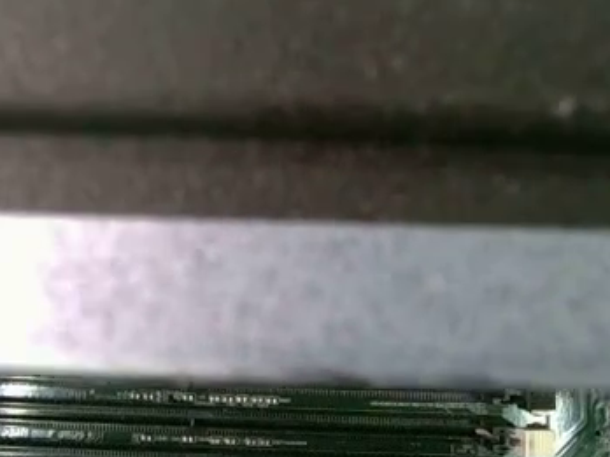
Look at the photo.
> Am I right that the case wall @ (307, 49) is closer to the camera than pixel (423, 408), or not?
yes
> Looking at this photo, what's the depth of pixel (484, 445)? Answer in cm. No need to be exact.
17 cm
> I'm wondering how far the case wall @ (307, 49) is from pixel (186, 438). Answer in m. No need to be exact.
0.16 m
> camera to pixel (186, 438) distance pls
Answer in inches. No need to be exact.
7 in
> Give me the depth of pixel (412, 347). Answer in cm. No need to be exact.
3 cm
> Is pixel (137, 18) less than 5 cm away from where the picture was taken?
yes
